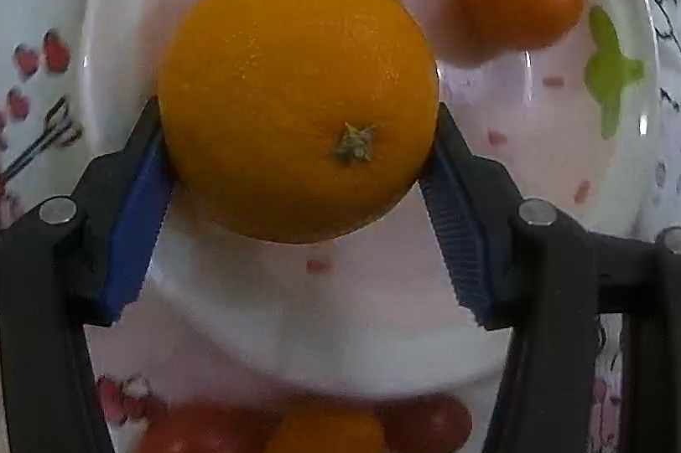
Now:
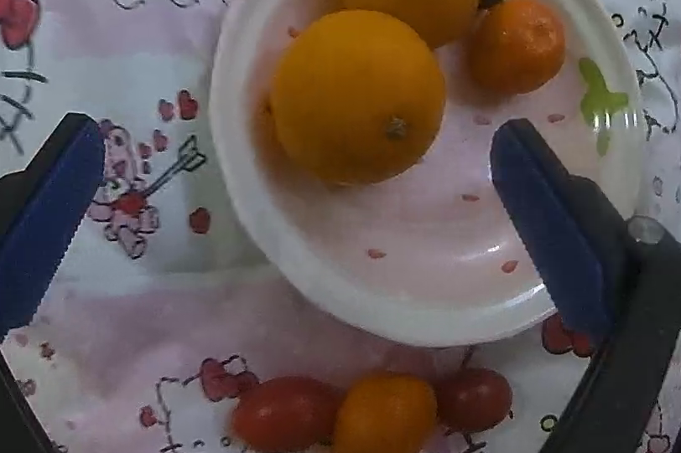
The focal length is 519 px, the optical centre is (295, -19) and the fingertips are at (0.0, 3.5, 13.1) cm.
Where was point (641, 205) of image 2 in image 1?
[641, 198]
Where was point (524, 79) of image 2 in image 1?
[536, 31]
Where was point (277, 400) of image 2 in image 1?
[188, 436]
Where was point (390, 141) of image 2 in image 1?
[345, 166]
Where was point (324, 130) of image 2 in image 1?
[248, 135]
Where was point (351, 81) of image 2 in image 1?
[285, 66]
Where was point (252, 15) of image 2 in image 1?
out of view
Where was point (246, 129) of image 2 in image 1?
[136, 94]
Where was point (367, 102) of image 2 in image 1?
[309, 100]
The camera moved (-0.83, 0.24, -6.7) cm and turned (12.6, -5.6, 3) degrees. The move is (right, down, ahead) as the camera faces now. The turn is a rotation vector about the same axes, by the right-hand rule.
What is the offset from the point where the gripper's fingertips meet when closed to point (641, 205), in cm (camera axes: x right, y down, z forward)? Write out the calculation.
Match in image 1: (641, 198)
Lens distortion: significant, but it mostly cancels in the depth
Without the rotation = (641, 198) rotated by (-12.6, 5.6, -3) degrees = (791, 349)
Shift in x = 791 - 641 = 150 px
Pixels from centre = 791 - 295 = 496 px
Depth = (focal length × move right - pixels from centre × move ahead) / shift = (519 × (-0.83) - 496 × (-6.7)) / 150 = (-430.77 - (-3323.2)) / 150 = 2892.43 / 150 = 19.3 cm
Right of the camera ≈ 16.8 cm
Down from the camera ≈ 10.9 cm
From the fingertips = (right, down, depth) - fingertips = (16.8, 10.9, 19.3) - (0.0, 3.5, 13.1) = (16.8, 7.4, 6.2) cm
If I closed now, would that point be between the fingertips? no
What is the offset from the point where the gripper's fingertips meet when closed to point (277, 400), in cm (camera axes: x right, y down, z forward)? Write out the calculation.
Match in image 1: (188, 436)
Lens distortion: too large to triangulate
Depth by eye ≈ 14.0 cm
Right of the camera ≈ -0.6 cm
Down from the camera ≈ 15.0 cm
From the fingertips = (right, down, depth) - fingertips = (-0.6, 15.0, 14.0) - (0.0, 3.5, 13.1) = (-0.6, 11.5, 0.9) cm
If I closed now, would that point be between the fingertips? no
